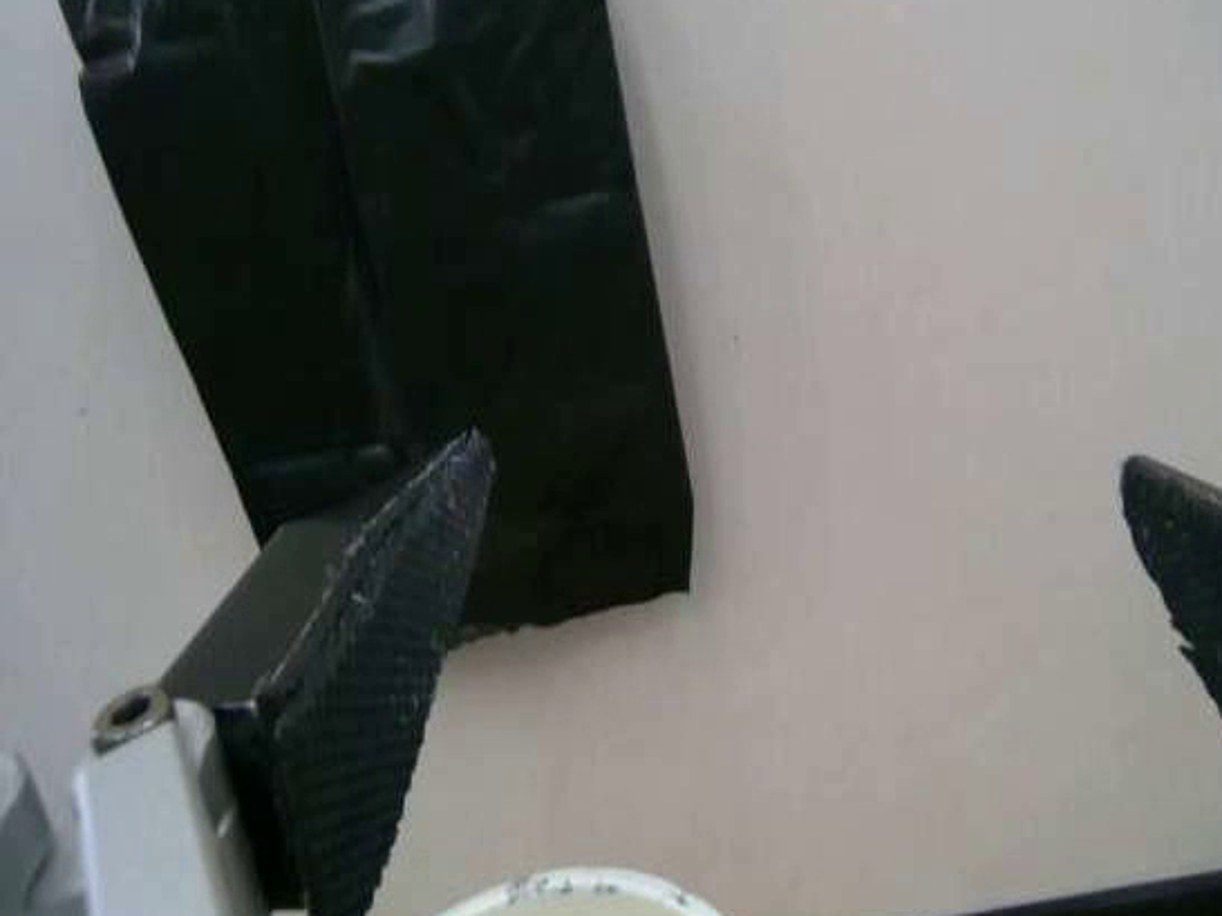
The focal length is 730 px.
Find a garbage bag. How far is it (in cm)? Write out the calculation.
Pixel: (354, 113)
Edges: (156, 290), (639, 205)
Span in the image = √((639 - 156)² + (290 - 205)²) = 490 px
Real span ≈ 30.9 cm
Depth = focal length × real span / span in the image = 730 × 30.9 / 490 = 46.0 cm
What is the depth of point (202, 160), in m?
0.445
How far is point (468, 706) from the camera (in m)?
0.587
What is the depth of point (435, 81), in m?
0.427
